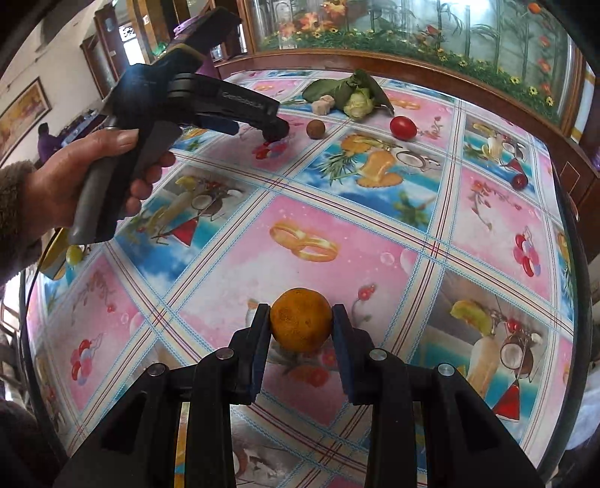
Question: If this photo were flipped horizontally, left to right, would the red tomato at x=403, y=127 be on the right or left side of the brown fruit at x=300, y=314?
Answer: Left

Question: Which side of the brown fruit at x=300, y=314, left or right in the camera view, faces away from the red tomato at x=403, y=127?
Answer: Left

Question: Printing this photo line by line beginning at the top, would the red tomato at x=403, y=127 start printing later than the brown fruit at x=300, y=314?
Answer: No

